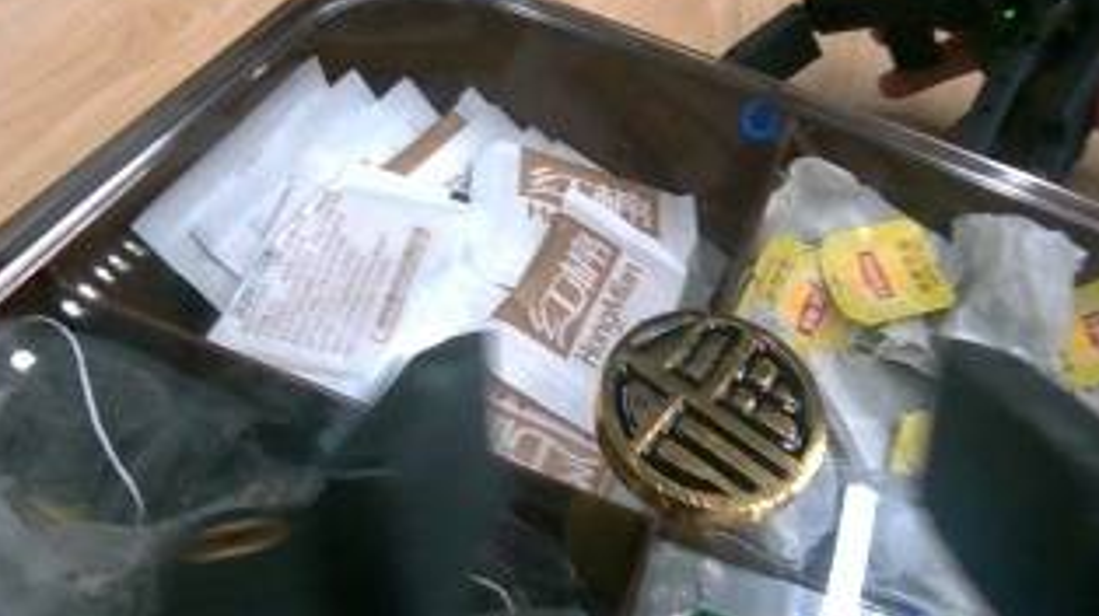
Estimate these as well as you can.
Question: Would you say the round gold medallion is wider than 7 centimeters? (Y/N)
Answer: N

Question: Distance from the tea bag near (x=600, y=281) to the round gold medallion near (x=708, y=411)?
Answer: I'd say 9.3 centimeters.

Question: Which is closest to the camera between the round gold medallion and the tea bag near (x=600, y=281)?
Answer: The round gold medallion is nearer the lens.

